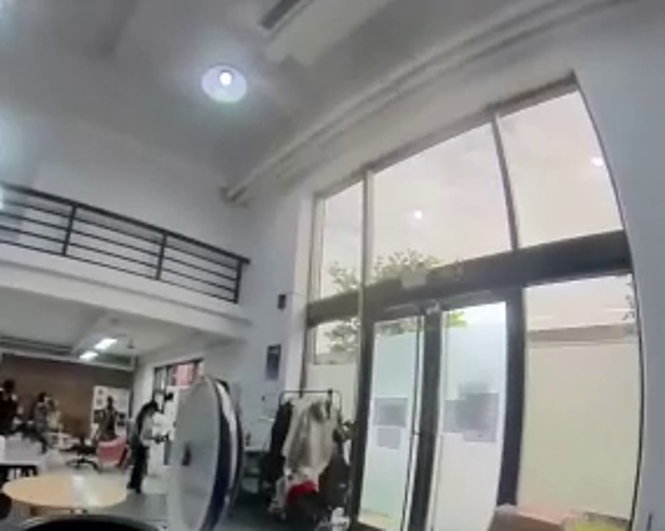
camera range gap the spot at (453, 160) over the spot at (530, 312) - 1.6 m.
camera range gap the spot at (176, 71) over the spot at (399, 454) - 1.6 m.
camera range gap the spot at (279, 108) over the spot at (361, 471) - 2.2 m.
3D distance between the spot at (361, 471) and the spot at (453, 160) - 4.9 m.
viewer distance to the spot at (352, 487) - 4.6 m.
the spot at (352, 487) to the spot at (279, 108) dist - 6.7 m.
